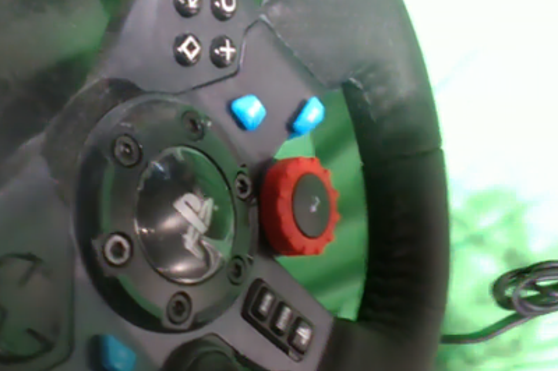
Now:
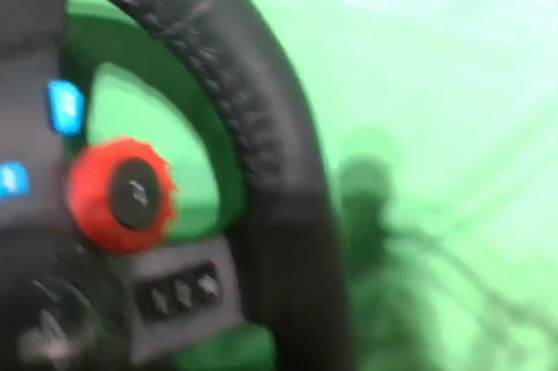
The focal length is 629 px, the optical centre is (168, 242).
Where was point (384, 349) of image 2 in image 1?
hidden
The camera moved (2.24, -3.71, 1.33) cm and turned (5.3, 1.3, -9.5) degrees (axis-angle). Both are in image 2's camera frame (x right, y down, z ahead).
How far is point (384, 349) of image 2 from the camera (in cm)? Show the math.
Same point in image 1: hidden, so can't triangulate
Estimated depth ≈ 33.8 cm
